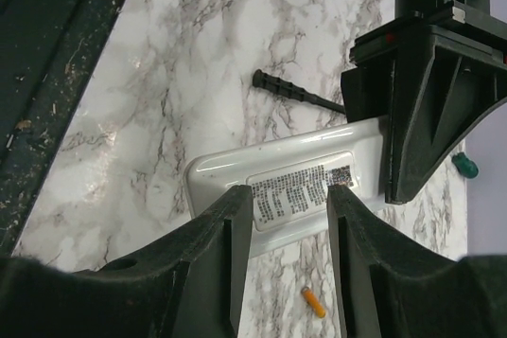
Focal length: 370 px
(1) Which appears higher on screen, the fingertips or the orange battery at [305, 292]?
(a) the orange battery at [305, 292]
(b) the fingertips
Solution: (b) the fingertips
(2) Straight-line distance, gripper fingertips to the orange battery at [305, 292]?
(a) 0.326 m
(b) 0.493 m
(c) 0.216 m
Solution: (a) 0.326 m
